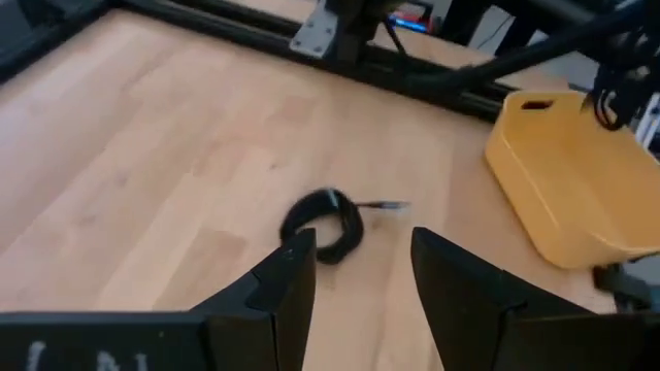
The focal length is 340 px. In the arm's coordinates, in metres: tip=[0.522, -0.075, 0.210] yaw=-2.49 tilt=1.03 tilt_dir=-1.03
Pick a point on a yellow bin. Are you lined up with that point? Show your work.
Yellow bin: at (575, 171)
Going straight down, the gripper lands at: (303, 369)
Offset right in the picture ≈ 0.335 m
Offset up in the picture ≈ 0.228 m
Picture right, in the arm's axes = (cos(yaw), sin(yaw)) = (cos(-2.49), sin(-2.49)) = (-0.795, -0.606)
Picture up, in the arm's axes = (-sin(yaw), cos(yaw)) = (0.606, -0.795)
Move = offset right · picture right + offset up · picture up = 0.335 · (-0.795, -0.606) + 0.228 · (0.606, -0.795) = (-0.128, -0.384) m
Goal = tip + move = (0.522, -0.075) + (-0.128, -0.384) = (0.394, -0.459) m
Length of the move = √((-0.128)² + (-0.384)²) = 0.405 m
Lined up (within 0.02 m)? 0.405 ≥ 0.02, so no
